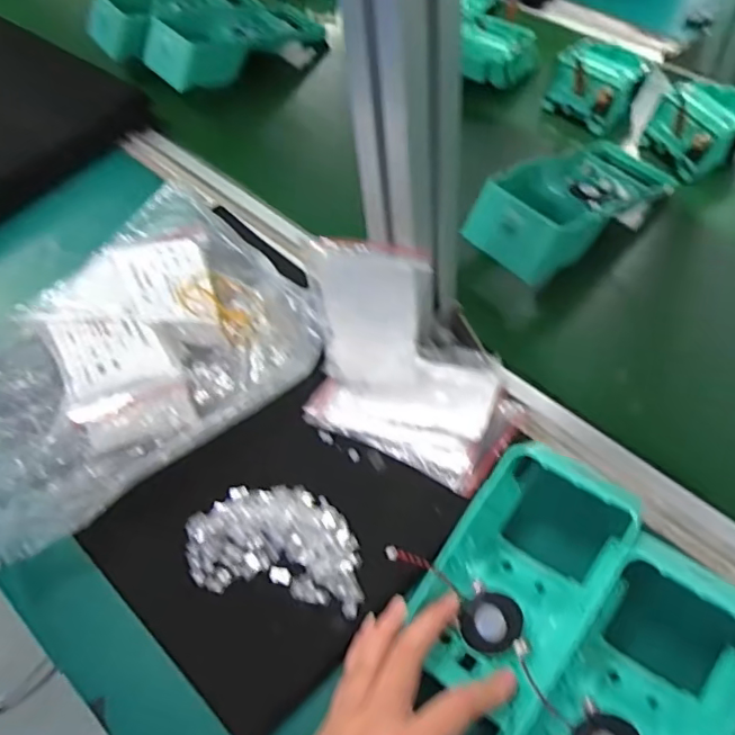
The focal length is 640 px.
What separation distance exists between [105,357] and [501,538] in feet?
0.912

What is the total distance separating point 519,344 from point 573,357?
45 mm

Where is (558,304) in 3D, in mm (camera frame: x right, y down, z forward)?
(155, -50, 512)

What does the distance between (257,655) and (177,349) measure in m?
0.221

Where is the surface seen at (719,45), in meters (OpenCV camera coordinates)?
(0.340, -0.307, 0.622)

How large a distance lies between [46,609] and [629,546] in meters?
0.342

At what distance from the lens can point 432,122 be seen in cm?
33.7

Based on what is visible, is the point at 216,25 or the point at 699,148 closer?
the point at 699,148

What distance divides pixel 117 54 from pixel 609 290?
1.908 feet

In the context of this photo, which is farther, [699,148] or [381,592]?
[699,148]

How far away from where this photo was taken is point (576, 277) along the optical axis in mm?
527

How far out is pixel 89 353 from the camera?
42.8 cm

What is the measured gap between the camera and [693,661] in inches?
12.85

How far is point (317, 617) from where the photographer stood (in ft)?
1.180

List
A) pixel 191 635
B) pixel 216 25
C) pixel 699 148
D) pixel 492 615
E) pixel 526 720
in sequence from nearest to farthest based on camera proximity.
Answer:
pixel 526 720 → pixel 492 615 → pixel 191 635 → pixel 699 148 → pixel 216 25

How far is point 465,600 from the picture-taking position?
0.342 meters

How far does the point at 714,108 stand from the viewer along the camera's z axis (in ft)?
1.820

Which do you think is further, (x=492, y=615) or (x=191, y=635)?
(x=191, y=635)

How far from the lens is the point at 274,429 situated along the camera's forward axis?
43.2 cm

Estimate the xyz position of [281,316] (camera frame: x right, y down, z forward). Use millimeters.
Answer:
(-61, -35, 479)

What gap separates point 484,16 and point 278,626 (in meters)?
0.634

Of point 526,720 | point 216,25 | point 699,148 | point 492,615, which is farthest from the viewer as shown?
point 216,25

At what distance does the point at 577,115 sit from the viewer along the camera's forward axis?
624 millimetres
